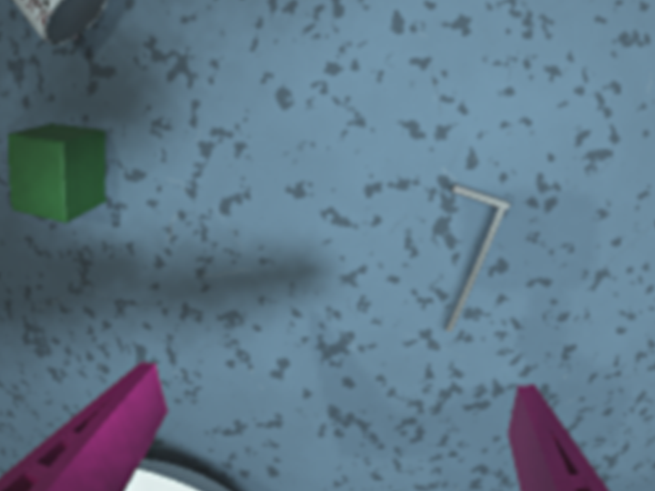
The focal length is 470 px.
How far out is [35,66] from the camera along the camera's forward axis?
0.584 ft

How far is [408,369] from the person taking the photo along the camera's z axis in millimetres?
207

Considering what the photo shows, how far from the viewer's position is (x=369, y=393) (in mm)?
214

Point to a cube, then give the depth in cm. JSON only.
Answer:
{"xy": [58, 171], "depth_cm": 15.9}

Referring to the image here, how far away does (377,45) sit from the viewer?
0.519 ft

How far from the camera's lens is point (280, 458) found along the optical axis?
0.239m

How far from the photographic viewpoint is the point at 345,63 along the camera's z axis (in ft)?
0.532

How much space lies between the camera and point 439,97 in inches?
6.39

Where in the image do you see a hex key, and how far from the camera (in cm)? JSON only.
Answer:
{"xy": [484, 244], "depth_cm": 17.7}

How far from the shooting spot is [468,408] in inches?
8.35
